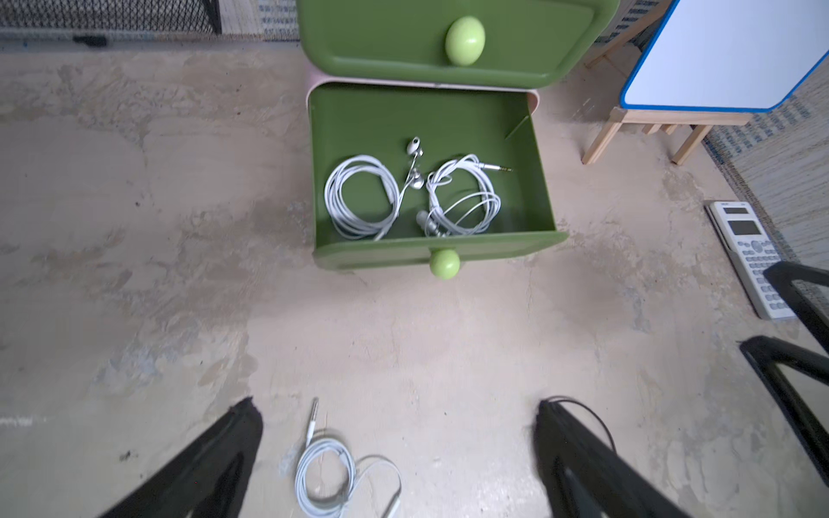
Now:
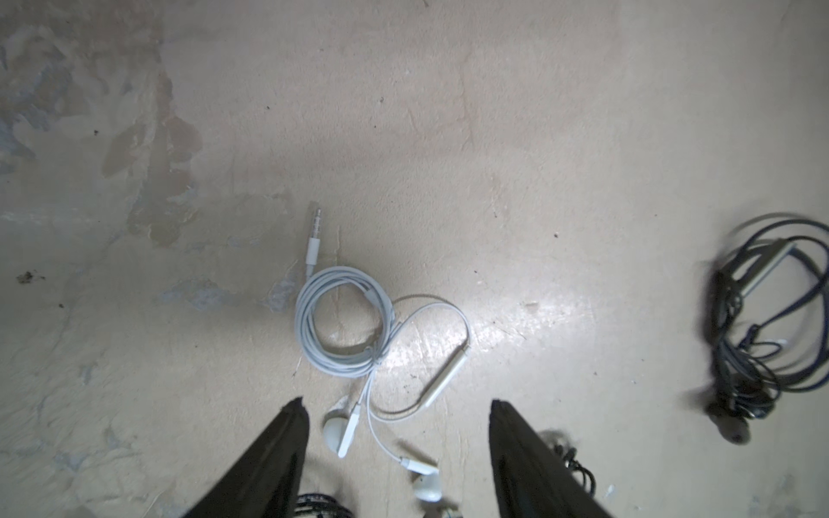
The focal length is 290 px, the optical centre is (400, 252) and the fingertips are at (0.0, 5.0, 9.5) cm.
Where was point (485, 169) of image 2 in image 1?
[405, 377]
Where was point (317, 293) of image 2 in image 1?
[310, 459]
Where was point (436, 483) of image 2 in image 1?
out of view
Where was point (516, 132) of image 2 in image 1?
[419, 357]
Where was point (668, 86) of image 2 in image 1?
[487, 334]
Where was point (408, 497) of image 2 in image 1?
out of view
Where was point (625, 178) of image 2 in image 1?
[476, 379]
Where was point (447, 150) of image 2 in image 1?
[385, 367]
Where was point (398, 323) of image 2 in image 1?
[358, 477]
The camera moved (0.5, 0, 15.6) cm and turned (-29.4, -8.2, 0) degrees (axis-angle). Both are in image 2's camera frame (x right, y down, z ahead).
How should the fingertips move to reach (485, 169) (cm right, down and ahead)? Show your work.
Match in image 1: (405, 377)
Lens distortion: small, but non-square pixels can throw off triangulation
Estimated depth ≈ 14.5 cm
Right of the camera ≈ 4.3 cm
Down from the camera ≈ -3.9 cm
From the fingertips = (right, down, depth) - fingertips = (4.3, -3.9, 14.5) - (0.0, 5.0, 9.5) = (4.3, -8.9, 5.0) cm
Between the fingers? no
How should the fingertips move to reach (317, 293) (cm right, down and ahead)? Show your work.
Match in image 1: (310, 459)
Lens distortion: small
Without the rotation = (310, 459) rotated by (29.4, 8.2, 0) degrees = (366, 280)
Disparity in x = 366 - 317 = 49 px
Pixels from centre = 366 - 400 = -34 px
Depth = (focal length · move right - pixels from centre · move ahead) / disparity = (290 · 0.5 - (-34) · 15.6) / 49 = (145 - (-530.4)) / 49 = 675.4 / 49 = 13.8 cm
Right of the camera = (x - centre x) · depth / focal length = (317 - 400) · 13.8 / 290 = -3.9 cm
Down from the camera = (y - centre y) · depth / focal length = (293 - 252) · 13.8 / 290 = 2.0 cm
From the fingertips = (right, down, depth) - fingertips = (-3.9, 2.0, 13.8) - (0.0, 5.0, 9.5) = (-3.9, -3.0, 4.3) cm
Between the fingers? no
